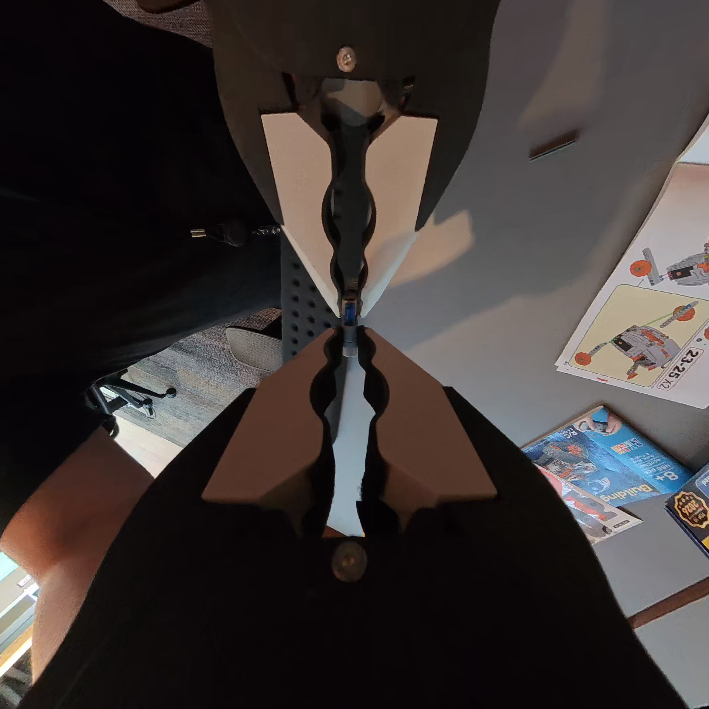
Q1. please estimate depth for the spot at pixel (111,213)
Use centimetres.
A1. 26.8 centimetres

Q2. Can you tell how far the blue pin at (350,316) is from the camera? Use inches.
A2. 5.8 inches

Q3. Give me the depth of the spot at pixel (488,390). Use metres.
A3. 0.357 metres

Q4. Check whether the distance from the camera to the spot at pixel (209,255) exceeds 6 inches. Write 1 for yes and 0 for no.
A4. 1

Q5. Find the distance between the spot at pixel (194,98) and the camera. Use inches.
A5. 12.2 inches

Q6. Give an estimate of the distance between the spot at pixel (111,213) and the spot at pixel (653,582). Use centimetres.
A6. 76.4 centimetres

